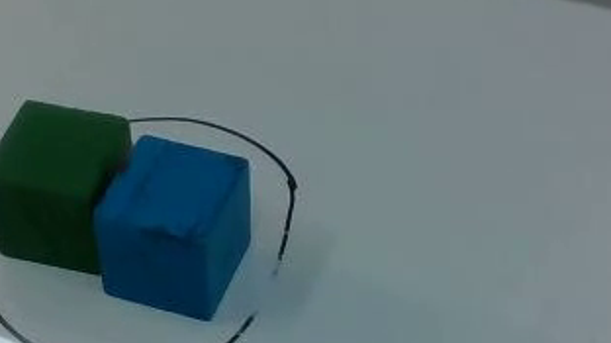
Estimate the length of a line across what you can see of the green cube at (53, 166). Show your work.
True span ~ 6.5 cm
Endpoints: (31, 259), (68, 109)
Span in the image = sqrt((68 - 31)**2 + (259 - 109)**2) = 154 px
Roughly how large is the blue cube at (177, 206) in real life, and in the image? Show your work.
True span ~ 6.7 cm
Endpoints: (151, 306), (193, 147)
Span in the image = sqrt((193 - 151)**2 + (306 - 147)**2) = 164 px
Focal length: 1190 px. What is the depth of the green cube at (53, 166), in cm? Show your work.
Depth = focal length * true span / span in the image = 1190 * 6.5 / 154 = 50.2 cm
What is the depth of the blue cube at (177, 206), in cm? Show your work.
Depth = focal length * true span / span in the image = 1190 * 6.7 / 164 = 48.6 cm
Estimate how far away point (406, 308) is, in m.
0.490
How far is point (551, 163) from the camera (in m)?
0.542
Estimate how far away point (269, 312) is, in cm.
49.3
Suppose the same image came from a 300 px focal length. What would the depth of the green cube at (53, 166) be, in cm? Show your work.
Depth = focal length * true span / span in the image = 300 * 6.5 / 154 = 12.7 cm
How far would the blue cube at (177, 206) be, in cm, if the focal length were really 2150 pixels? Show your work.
Depth = focal length * true span / span in the image = 2150 * 6.7 / 164 = 87.8 cm
